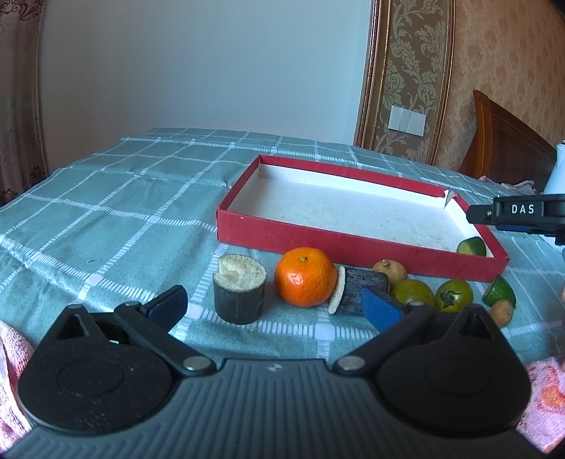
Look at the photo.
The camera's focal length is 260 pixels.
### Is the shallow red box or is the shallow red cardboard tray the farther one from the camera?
the shallow red box

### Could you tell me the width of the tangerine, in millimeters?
about 43 mm

